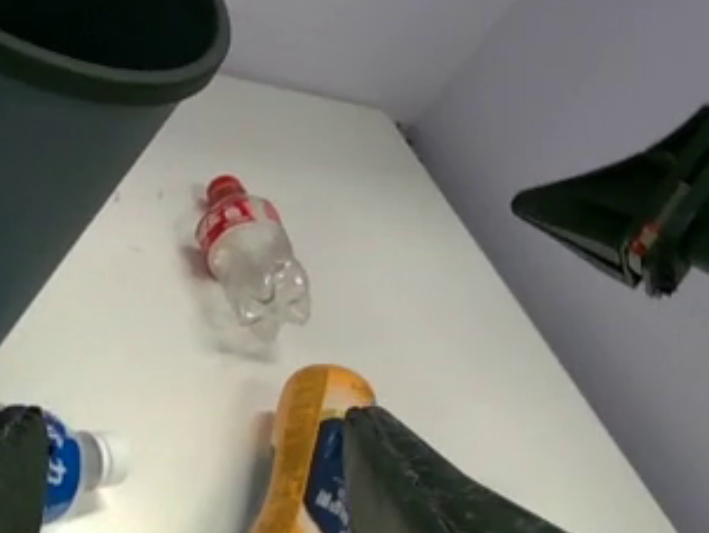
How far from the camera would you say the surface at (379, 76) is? The camera is 1060 mm from the surface at (379, 76).
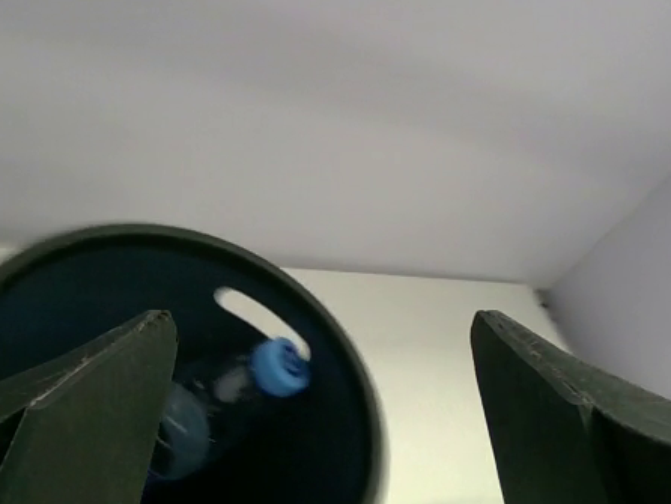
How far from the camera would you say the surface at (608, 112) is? The camera is 686 mm from the surface at (608, 112).
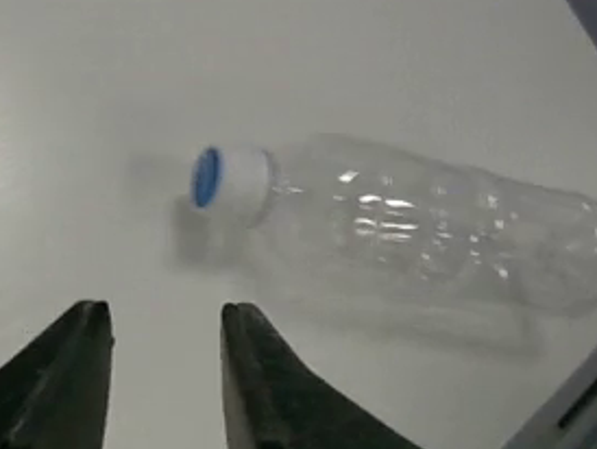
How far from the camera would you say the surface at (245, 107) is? The camera is 405 mm from the surface at (245, 107).
